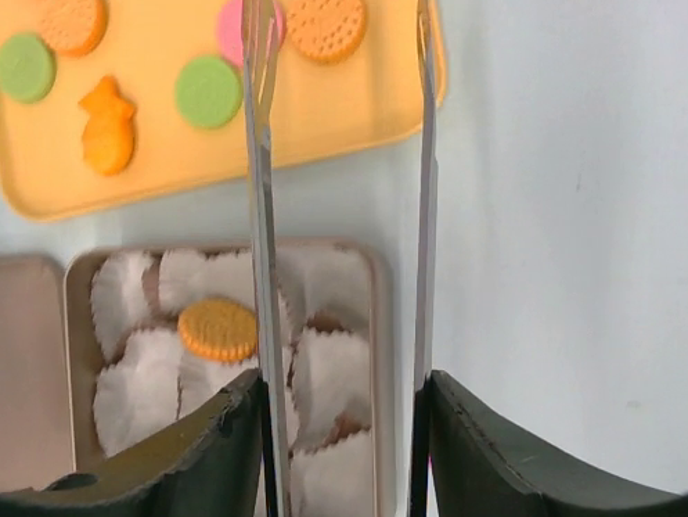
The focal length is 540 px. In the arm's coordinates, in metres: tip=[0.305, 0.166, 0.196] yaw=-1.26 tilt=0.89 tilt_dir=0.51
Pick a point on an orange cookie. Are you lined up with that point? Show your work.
Orange cookie: at (330, 13)
Spot straight below the gripper: (421, 339)
Offset right in the image ~ -0.049 m
Offset up in the image ~ 0.189 m
Image right, in the arm's axes = (cos(yaw), sin(yaw)) = (cos(-1.26), sin(-1.26)) = (0.306, -0.952)
Image up, in the arm's axes = (-sin(yaw), cos(yaw)) = (0.952, 0.306)
Move = offset right * image right + offset up * image up = -0.049 * (0.306, -0.952) + 0.189 * (0.952, 0.306) = (0.165, 0.104) m
Goal = tip + move = (0.305, 0.166) + (0.165, 0.104) = (0.470, 0.270) m
Distance to move = sqrt(0.165**2 + 0.104**2) = 0.195 m
Lined up (within 0.02 m)? 0.195 >= 0.02, so no
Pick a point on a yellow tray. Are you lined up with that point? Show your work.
Yellow tray: at (360, 103)
Spot straight below the gripper: (421, 339)
Offset right in the image ~ -0.034 m
Offset up in the image ~ 0.140 m
Image right, in the arm's axes = (cos(yaw), sin(yaw)) = (cos(-1.26), sin(-1.26)) = (0.306, -0.952)
Image up, in the arm's axes = (-sin(yaw), cos(yaw)) = (0.952, 0.306)
Move = offset right * image right + offset up * image up = -0.034 * (0.306, -0.952) + 0.140 * (0.952, 0.306) = (0.123, 0.075) m
Goal = tip + move = (0.305, 0.166) + (0.123, 0.075) = (0.428, 0.241) m
Distance to move = sqrt(0.123**2 + 0.075**2) = 0.144 m
Lined up (within 0.02 m)? 0.144 >= 0.02, so no
